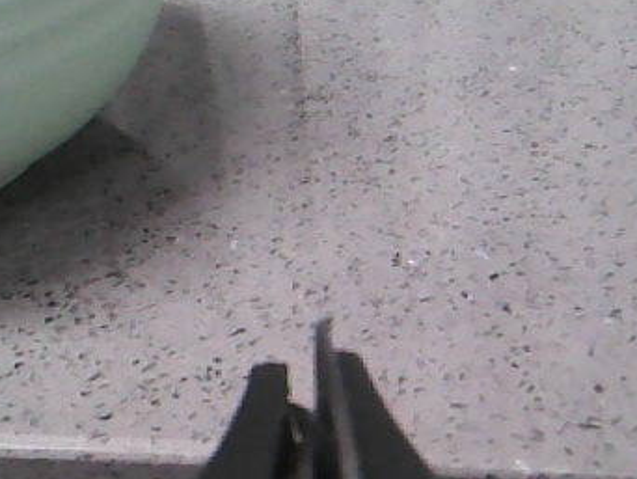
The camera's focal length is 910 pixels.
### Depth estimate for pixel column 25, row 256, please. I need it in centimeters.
23.7 cm.

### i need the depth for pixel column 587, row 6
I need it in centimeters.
34.4 cm.

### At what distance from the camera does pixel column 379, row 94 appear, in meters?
0.297 m.

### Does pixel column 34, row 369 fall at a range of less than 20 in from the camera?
Yes.

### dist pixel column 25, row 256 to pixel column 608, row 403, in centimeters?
14.5 cm.

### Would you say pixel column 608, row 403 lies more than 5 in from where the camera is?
Yes.

